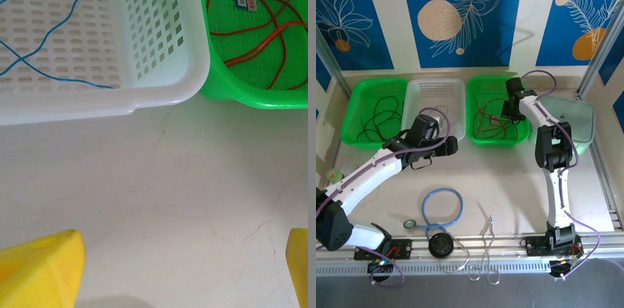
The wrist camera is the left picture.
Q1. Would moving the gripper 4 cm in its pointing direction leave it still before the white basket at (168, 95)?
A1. Yep.

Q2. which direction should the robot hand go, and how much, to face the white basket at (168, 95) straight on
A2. 1.1 cm to the left / 2.2 cm up.

